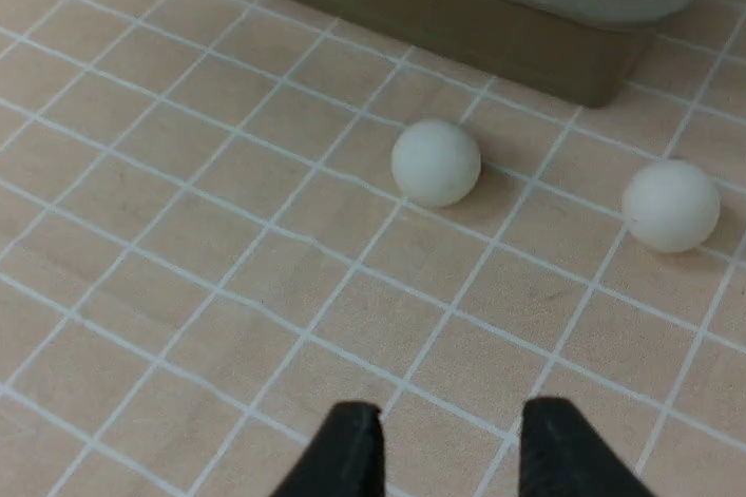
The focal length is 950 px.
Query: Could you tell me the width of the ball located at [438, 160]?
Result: Around 0.039 m.
